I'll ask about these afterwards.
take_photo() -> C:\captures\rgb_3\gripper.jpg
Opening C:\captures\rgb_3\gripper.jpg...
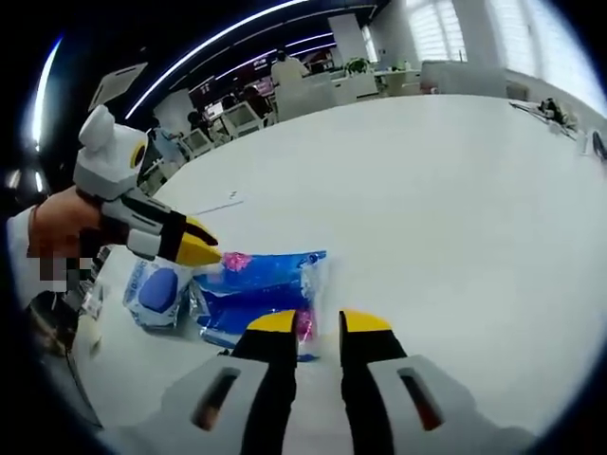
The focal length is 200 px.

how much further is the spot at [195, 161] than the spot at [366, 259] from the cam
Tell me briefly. The spot at [195, 161] sits 69.3 centimeters further back.
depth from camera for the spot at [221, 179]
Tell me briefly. 48.2 centimeters.
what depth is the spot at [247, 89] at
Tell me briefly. Approximately 231.6 centimeters.
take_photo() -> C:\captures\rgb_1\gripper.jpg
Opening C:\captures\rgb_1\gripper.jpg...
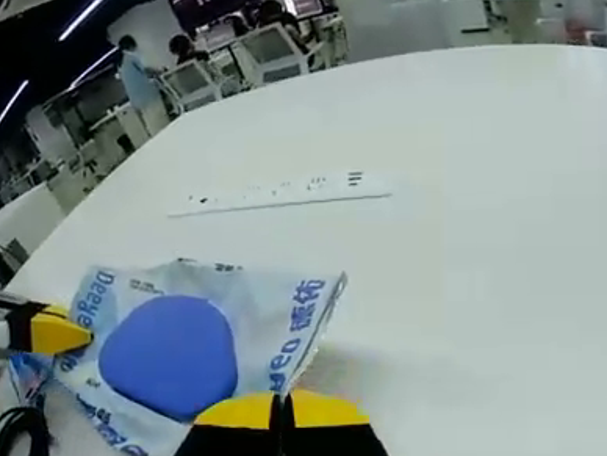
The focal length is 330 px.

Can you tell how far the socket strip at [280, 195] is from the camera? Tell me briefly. 35.4 centimeters or so.
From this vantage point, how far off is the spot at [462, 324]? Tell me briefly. Close to 17.3 centimeters.
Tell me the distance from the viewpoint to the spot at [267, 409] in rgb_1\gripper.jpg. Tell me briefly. That's 9.2 centimeters.
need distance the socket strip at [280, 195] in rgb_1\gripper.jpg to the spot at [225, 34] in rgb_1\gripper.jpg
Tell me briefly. My estimate is 333.1 centimeters.
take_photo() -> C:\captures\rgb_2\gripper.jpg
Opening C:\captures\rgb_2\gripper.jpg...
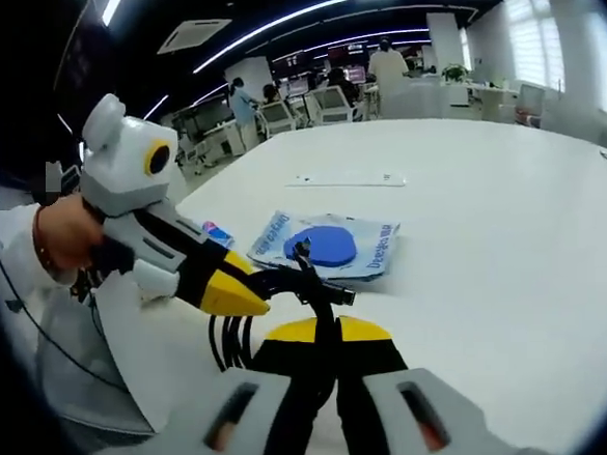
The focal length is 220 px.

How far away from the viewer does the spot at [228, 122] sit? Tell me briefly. Around 392.4 centimeters.
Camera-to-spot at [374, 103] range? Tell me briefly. Estimated at 263.9 centimeters.
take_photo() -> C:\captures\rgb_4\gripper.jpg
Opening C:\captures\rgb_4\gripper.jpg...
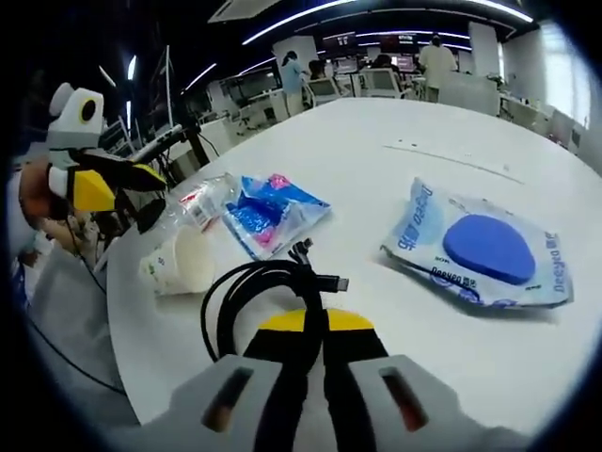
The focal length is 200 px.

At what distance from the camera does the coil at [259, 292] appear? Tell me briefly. Its depth is about 15.7 centimeters.
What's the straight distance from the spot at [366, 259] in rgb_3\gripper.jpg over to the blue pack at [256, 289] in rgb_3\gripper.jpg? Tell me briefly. It comes to 10.4 centimeters.
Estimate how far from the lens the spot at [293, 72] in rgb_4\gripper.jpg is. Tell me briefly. I'd estimate 263.9 centimeters.
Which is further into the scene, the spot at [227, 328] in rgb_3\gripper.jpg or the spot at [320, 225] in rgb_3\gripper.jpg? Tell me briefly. It would be the spot at [320, 225] in rgb_3\gripper.jpg.
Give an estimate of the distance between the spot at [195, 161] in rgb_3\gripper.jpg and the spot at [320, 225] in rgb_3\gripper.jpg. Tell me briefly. My estimate is 95.2 centimeters.
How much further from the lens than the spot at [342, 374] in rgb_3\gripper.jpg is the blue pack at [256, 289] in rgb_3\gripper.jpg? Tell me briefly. I'd say 3.9 centimeters.
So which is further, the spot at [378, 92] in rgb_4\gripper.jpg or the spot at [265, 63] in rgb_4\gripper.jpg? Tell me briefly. The spot at [265, 63] in rgb_4\gripper.jpg sits farther back.
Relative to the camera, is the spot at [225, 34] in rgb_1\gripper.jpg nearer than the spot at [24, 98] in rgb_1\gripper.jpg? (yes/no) yes
